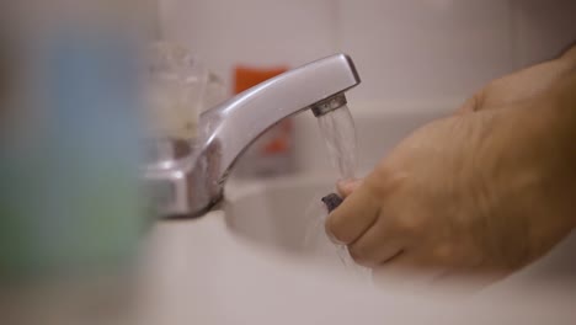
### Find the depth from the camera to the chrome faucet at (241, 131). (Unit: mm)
Around 432 millimeters

